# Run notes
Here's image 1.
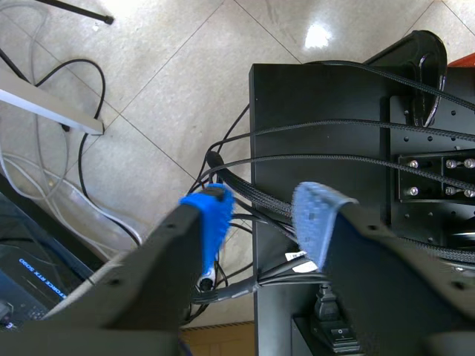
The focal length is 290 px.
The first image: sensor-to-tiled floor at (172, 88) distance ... 808 mm.
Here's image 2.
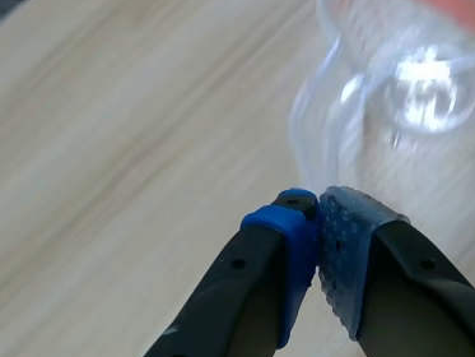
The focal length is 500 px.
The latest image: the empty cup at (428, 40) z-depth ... 293 mm.
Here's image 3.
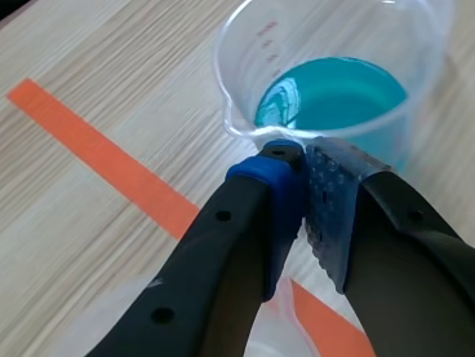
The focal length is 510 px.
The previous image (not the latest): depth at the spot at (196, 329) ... 74 mm.
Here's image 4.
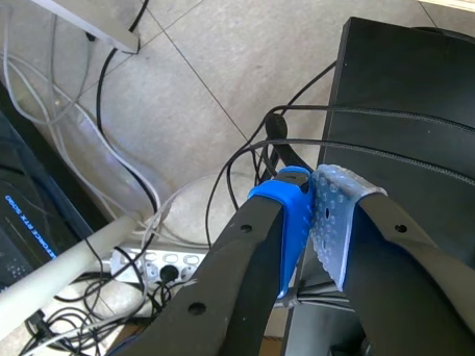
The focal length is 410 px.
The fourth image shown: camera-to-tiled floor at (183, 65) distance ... 848 mm.
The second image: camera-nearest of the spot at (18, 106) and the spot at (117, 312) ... The spot at (117, 312).
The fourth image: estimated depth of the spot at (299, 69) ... 829 mm.
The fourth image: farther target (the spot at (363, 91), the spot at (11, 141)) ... The spot at (11, 141).
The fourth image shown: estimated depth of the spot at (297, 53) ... 825 mm.
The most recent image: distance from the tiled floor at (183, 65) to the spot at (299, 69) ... 239 mm.
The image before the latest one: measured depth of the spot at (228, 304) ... 80 mm.
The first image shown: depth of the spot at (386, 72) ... 279 mm.
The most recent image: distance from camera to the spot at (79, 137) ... 880 mm.
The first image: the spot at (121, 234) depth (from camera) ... 813 mm.
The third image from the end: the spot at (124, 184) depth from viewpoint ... 325 mm.
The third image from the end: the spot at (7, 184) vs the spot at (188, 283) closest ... The spot at (188, 283).
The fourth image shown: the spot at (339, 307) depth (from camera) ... 348 mm.
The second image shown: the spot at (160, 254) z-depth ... 294 mm.
